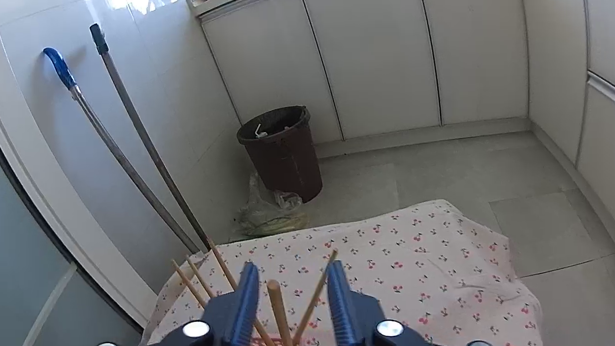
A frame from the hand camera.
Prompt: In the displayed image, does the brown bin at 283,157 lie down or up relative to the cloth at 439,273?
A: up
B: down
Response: A

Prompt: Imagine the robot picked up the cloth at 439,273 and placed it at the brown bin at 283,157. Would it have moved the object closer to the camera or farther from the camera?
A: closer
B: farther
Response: B

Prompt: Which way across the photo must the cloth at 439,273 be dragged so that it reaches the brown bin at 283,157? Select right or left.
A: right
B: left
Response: B

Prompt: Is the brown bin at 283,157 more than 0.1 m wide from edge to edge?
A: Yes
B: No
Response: A

